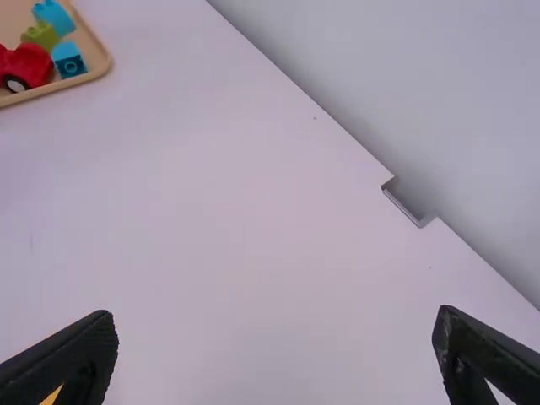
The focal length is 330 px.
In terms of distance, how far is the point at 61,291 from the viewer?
28.2 centimetres

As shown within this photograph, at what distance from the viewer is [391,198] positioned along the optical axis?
374mm

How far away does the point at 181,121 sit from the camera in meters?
0.398

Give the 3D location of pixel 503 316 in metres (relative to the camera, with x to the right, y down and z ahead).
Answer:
(0.227, 0.108, 0.320)

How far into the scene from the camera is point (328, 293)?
31.0 cm

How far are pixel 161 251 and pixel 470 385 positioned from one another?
0.276 meters

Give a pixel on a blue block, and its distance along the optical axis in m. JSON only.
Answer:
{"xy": [68, 62], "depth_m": 0.389}

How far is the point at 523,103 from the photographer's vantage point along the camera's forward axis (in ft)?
0.911

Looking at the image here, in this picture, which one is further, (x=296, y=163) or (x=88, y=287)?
(x=296, y=163)

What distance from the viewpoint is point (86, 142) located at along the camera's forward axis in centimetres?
36.5

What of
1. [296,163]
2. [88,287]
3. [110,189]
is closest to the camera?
[88,287]

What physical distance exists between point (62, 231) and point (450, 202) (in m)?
0.411

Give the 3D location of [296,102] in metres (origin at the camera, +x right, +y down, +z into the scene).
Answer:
(0.034, -0.139, 0.441)

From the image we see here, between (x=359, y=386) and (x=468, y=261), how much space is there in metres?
0.180

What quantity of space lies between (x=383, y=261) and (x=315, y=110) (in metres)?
0.218

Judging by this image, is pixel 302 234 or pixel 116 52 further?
pixel 116 52

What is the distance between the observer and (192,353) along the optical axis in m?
0.269

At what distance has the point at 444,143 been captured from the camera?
352 millimetres
